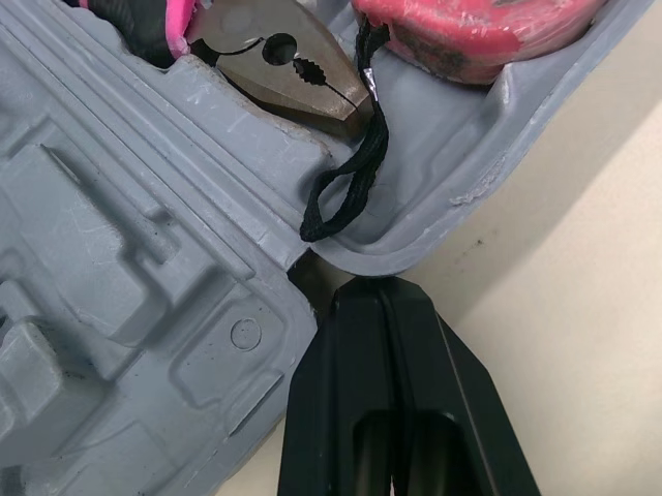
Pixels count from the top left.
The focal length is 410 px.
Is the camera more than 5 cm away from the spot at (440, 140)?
Yes
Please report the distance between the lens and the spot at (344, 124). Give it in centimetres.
10.1 cm
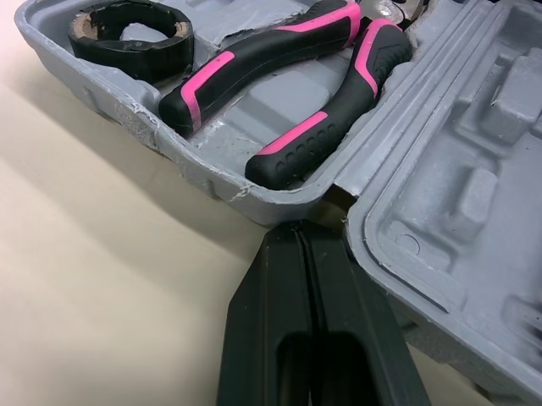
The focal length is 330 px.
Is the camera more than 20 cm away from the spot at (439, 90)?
No
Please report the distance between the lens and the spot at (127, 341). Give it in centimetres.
8.1 cm
